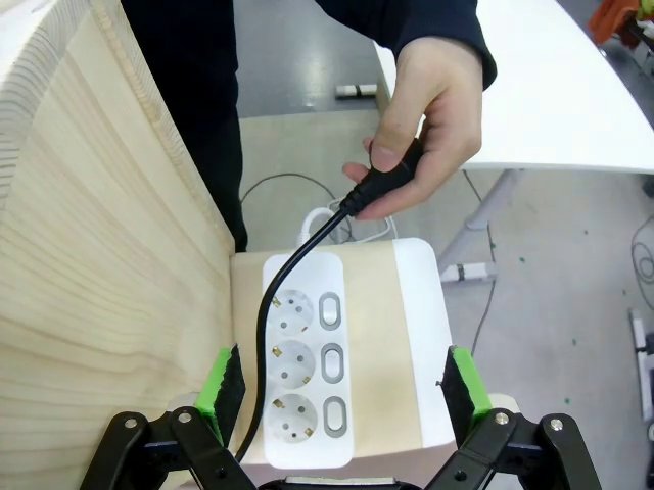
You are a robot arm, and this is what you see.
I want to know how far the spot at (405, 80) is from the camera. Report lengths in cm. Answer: 18.6 centimetres
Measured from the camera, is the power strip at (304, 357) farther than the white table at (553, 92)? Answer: no
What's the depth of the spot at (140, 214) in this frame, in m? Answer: 0.188 metres
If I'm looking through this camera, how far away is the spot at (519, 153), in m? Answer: 0.481 metres
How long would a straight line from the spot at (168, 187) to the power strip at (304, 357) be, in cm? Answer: 16.0 centimetres
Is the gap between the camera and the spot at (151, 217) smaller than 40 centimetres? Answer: yes
